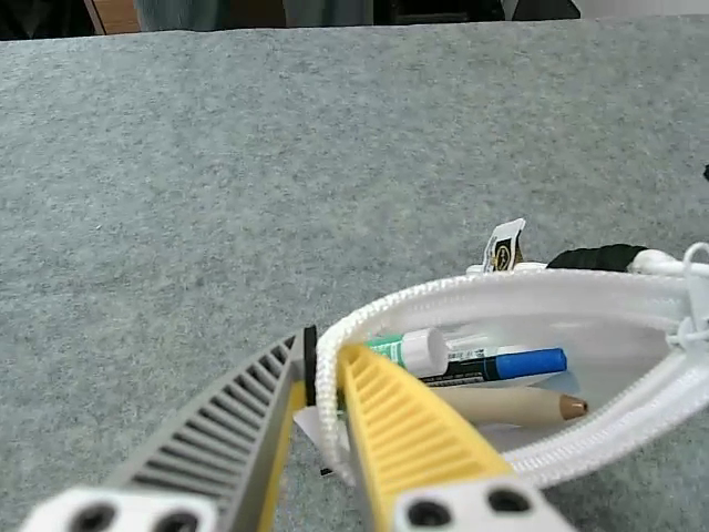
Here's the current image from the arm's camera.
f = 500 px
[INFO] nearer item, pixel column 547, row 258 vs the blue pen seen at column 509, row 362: The blue pen seen at column 509, row 362.
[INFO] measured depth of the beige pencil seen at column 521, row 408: 15 cm.
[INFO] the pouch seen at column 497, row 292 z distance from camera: 14 cm.
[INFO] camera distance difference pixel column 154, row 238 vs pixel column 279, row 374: 26 cm.
